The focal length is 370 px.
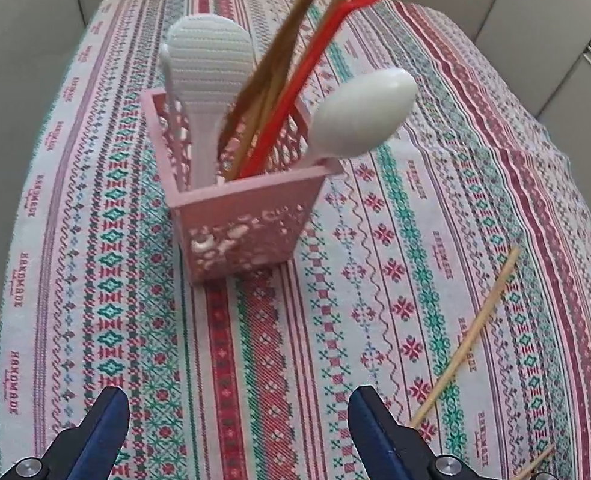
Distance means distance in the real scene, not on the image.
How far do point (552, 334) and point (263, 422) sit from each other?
10.41 inches

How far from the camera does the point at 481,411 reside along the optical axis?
0.22 meters

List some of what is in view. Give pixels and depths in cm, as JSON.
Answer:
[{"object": "red spoon", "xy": [336, 17], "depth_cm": 14.4}, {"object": "white rice paddle", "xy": [207, 65], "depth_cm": 16.6}, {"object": "pink perforated utensil holder", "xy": [246, 209], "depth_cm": 16.5}, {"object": "white spoon", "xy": [364, 113], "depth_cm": 14.3}]

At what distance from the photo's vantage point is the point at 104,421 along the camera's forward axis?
80 mm

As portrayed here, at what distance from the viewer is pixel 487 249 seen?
29.2 centimetres

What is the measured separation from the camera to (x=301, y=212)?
7.55 inches

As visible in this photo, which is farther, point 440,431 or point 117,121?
point 117,121

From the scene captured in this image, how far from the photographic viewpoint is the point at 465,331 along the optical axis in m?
0.25

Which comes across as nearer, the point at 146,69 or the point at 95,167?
the point at 95,167

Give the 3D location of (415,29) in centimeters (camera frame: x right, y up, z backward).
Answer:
(19.4, 33.1, -48.6)

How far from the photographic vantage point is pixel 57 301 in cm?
20.0

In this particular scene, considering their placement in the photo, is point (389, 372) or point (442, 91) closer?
point (389, 372)

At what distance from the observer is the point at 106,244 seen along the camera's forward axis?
0.23m

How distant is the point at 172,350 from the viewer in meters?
0.20

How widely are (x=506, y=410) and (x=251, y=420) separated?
19.3 centimetres

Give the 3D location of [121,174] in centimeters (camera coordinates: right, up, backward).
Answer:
(-12.9, 5.3, -25.5)

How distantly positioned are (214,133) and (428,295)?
0.598 feet

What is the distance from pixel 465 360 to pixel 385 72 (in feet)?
0.66
